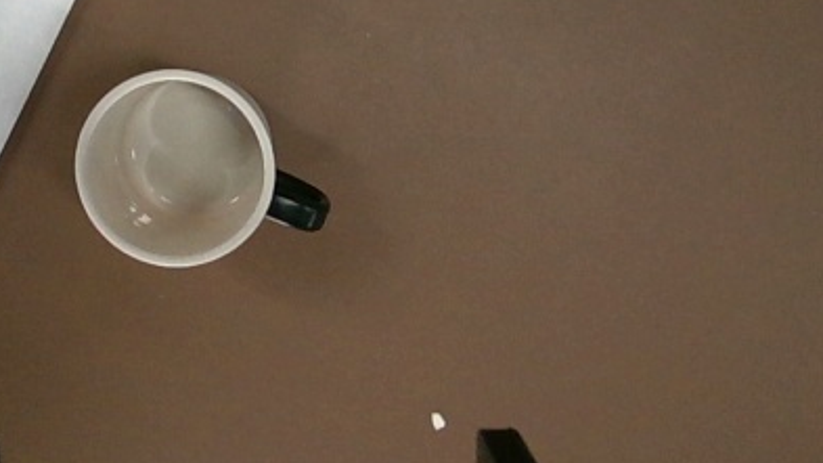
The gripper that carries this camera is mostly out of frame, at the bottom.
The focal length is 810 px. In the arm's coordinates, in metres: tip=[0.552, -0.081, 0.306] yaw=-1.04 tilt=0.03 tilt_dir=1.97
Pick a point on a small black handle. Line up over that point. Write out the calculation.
Small black handle: pixel (300, 206)
Where the gripper would land: (281, 212)
Offset right in the image: about 0.010 m
Offset up in the image: about 0.002 m
Image right, in the arm's axes = (cos(yaw), sin(yaw)) = (cos(-1.04), sin(-1.04)) = (0.506, -0.862)
Image up, in the arm's axes = (-sin(yaw), cos(yaw)) = (0.862, 0.506)
Move = offset right * image right + offset up * image up = 0.010 * (0.506, -0.862) + 0.002 * (0.862, 0.506) = (0.007, -0.008) m
Target = tip + move = (0.552, -0.081) + (0.007, -0.008) = (0.559, -0.089) m
Length of the move = sqrt(0.007^2 + (-0.008)^2) = 0.011 m
Lined up before the move (within 0.02 m)? 0.011 < 0.02, so yes
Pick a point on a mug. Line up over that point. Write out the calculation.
Mug: pixel (179, 181)
Where the gripper would land: (281, 212)
Offset right in the image: about -0.062 m
Offset up in the image: about 0.006 m
Image right, in the arm's axes = (cos(yaw), sin(yaw)) = (cos(-1.04), sin(-1.04)) = (0.506, -0.862)
Image up, in the arm's axes = (-sin(yaw), cos(yaw)) = (0.862, 0.506)
Move = offset right * image right + offset up * image up = -0.062 * (0.506, -0.862) + 0.006 * (0.862, 0.506) = (-0.026, 0.056) m
Target = tip + move = (0.552, -0.081) + (-0.026, 0.056) = (0.526, -0.025) m
Length of the move = sqrt((-0.026)^2 + 0.056^2) = 0.062 m
Lined up before the move (within 0.02 m)? 0.062 >= 0.02, so no
